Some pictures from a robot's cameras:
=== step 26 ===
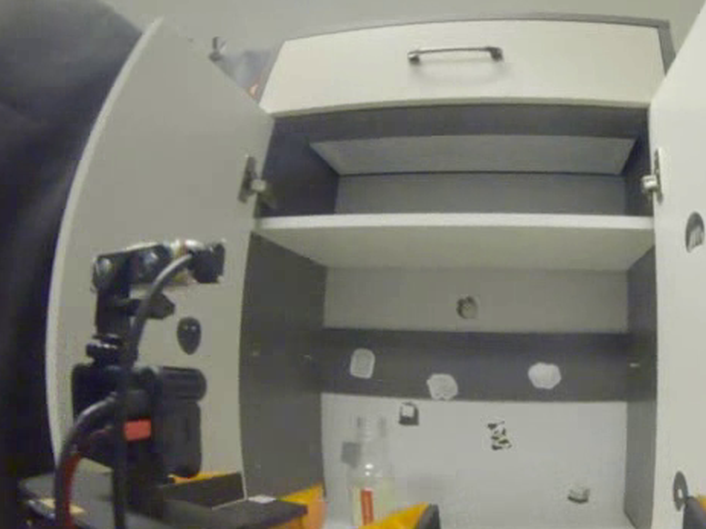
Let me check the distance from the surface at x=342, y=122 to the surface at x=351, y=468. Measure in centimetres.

Close to 59.4 cm.

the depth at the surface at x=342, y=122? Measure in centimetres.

63.3 cm.

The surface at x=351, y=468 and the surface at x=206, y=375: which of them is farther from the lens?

The surface at x=351, y=468 is deeper.

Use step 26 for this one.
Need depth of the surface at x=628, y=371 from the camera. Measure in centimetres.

Maybe 61.0 cm.

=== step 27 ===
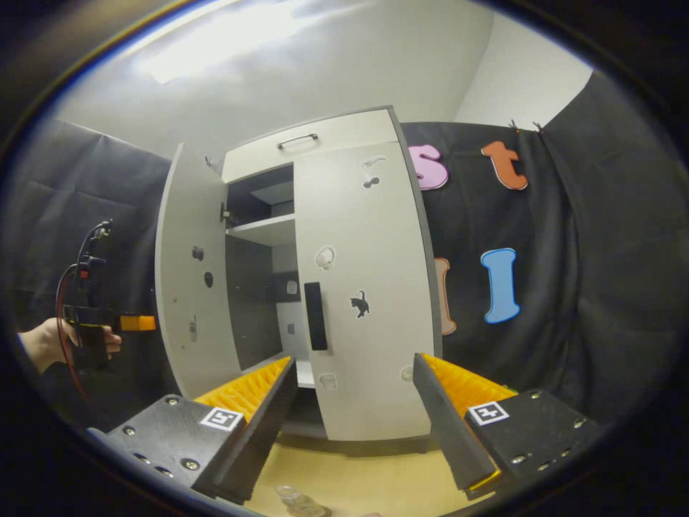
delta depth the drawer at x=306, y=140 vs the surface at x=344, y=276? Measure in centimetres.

8.4 cm.

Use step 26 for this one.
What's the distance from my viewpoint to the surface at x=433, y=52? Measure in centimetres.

I'd say 56.9 cm.

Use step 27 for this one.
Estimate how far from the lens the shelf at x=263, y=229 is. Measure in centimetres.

The shelf at x=263, y=229 sits about 58.5 cm away.

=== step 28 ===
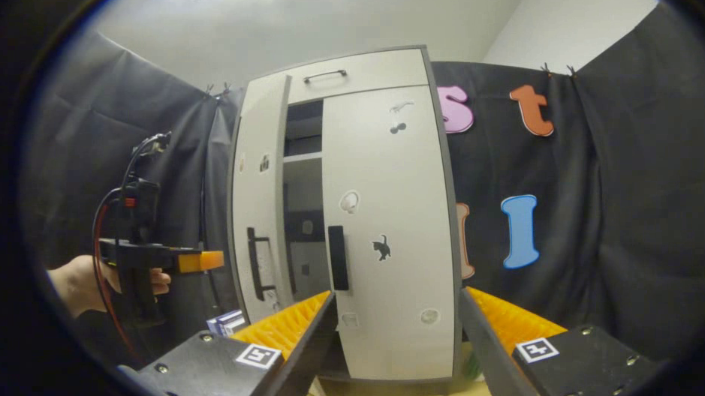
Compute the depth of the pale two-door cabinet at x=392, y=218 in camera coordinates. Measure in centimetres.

Approximately 46.3 cm.

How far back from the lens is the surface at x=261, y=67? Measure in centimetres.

It's 211.4 cm away.

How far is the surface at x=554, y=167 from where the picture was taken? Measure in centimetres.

Roughly 71.0 cm.

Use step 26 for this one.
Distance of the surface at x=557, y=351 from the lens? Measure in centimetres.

Around 67.8 cm.

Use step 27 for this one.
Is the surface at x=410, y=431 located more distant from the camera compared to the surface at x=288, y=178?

No.

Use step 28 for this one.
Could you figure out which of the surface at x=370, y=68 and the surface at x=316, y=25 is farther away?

The surface at x=316, y=25.

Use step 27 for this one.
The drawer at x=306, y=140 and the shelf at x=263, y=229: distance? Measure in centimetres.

Estimated: 29.8 cm.

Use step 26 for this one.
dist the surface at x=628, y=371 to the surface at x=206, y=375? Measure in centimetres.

I'd say 56.9 cm.

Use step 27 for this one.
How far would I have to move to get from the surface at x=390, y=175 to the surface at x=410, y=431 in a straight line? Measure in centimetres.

It comes to 66.1 cm.

